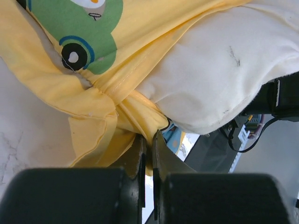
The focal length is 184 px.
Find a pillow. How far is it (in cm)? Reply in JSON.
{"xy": [219, 70], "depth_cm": 11.6}
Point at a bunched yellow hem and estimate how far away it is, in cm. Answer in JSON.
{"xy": [136, 109], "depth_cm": 11.8}
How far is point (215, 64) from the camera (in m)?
0.116
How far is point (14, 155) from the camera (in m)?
0.165
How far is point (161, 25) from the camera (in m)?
0.116
